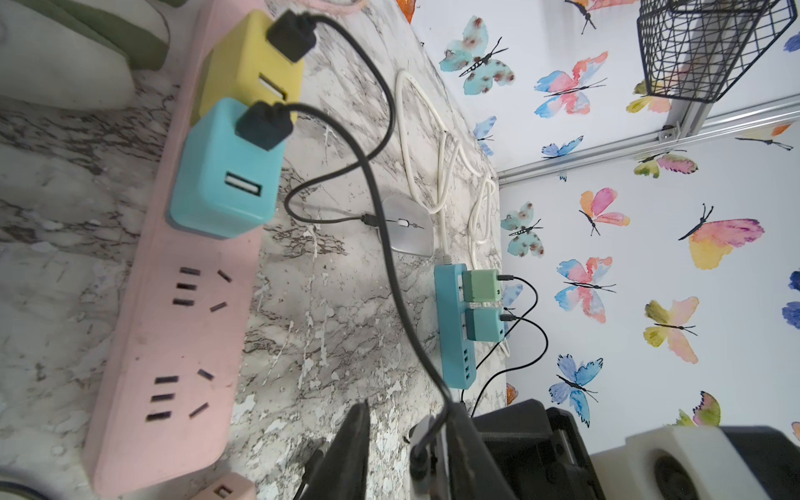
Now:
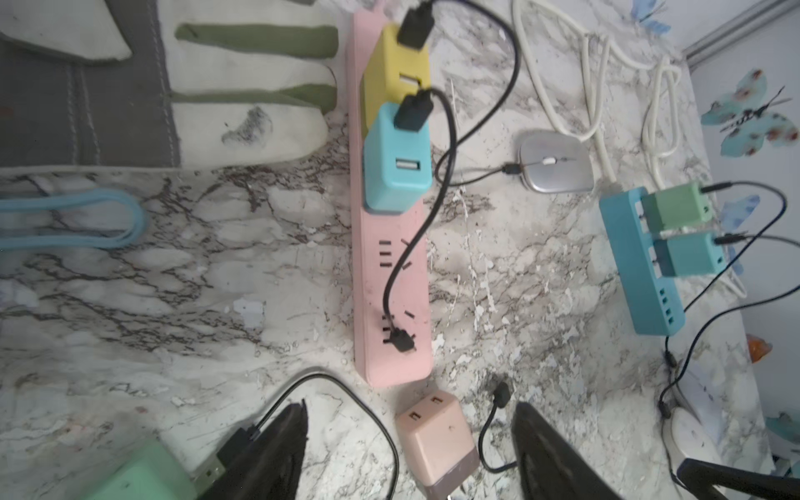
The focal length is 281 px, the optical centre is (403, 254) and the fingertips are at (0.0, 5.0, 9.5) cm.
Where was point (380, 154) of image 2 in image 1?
[204, 158]
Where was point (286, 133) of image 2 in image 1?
[40, 60]
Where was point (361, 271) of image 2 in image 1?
[135, 307]
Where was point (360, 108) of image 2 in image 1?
[197, 87]
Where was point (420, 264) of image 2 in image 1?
[240, 305]
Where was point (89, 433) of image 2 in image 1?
out of view
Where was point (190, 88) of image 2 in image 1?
out of view
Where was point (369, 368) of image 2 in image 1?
[104, 464]
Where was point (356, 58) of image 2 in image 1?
[209, 26]
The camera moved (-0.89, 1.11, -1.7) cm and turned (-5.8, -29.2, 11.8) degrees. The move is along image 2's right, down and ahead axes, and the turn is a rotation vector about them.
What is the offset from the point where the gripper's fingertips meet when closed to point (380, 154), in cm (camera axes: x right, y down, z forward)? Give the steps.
In image 1: (204, 158)
Lens distortion: small
Without the rotation = (204, 158) rotated by (5.8, 29.2, -11.8) degrees = (355, 170)
Disparity in x = 355 - 380 = -25 px
Pixels from centre = 355 - 403 = -48 px
Depth = (focal length · move right - pixels from centre · move ahead) / disparity = (281 · (-0.89) - (-48) · (-1.7)) / (-25) = (-250.09 - 81.6) / (-25) = -331.69 / (-25) = 13.3 cm
Right of the camera ≈ -1.1 cm
Down from the camera ≈ -4.4 cm
From the fingertips = (right, down, depth) - fingertips = (-1.1, -4.4, 13.3) - (0.0, 5.0, 9.5) = (-1.1, -9.4, 3.8) cm
If I closed now, would that point be between the fingertips? no
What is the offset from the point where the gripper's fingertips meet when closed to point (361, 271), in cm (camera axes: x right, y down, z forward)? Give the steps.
In image 1: (135, 307)
Lens distortion: small
Without the rotation = (135, 307) rotated by (5.8, 29.2, -11.8) degrees = (341, 295)
Disparity in y = 295 - 271 = 24 px
Pixels from centre = 295 - 254 = 41 px
Depth = (focal length · move down - pixels from centre · move ahead) / disparity = (281 · 1.11 - 41 · (-1.7)) / 24 = (311.91 - (-69.7)) / 24 = 381.61 / 24 = 15.9 cm
Right of the camera = (x - centre x) · depth / focal length = (361 - 403) · 15.9 / 281 = -2.4 cm
Down from the camera = (y - centre y) · depth / focal length = (271 - 254) · 15.9 / 281 = 1.0 cm
From the fingertips = (right, down, depth) - fingertips = (-2.4, 1.0, 15.9) - (0.0, 5.0, 9.5) = (-2.4, -4.0, 6.4) cm
If I closed now, would that point be between the fingertips? no
